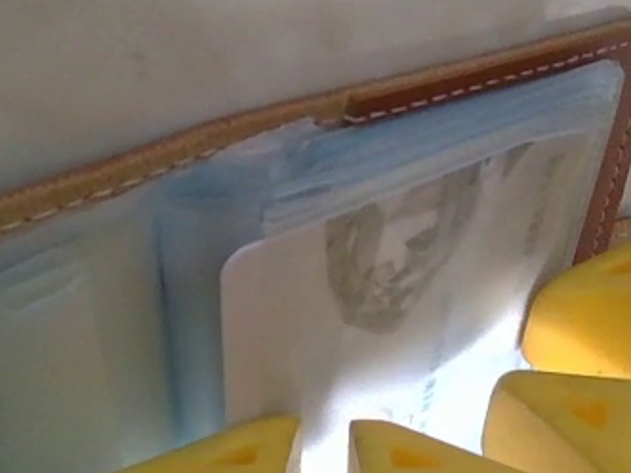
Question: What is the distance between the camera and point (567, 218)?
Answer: about 11.9 centimeters

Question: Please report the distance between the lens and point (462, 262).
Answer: about 10.4 centimeters

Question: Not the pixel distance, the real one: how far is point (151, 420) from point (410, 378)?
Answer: about 3.8 centimeters

